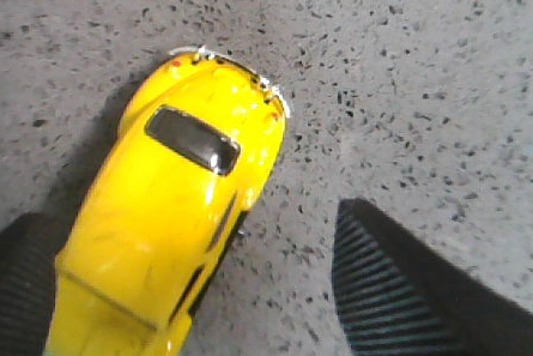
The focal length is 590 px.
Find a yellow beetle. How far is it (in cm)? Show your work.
Pixel: (180, 179)
Opposite edges: (90, 188), (223, 255)
Span in pixels = sqrt((223 - 90)**2 + (255 - 188)**2) = 149 px
Real span ~ 4.2 cm
Distance from the camera = focal length * real span / span in pixels = 590 * 4.2 / 149 = 16.6 cm
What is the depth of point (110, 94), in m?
0.20
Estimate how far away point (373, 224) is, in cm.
10.1
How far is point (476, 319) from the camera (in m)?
0.07
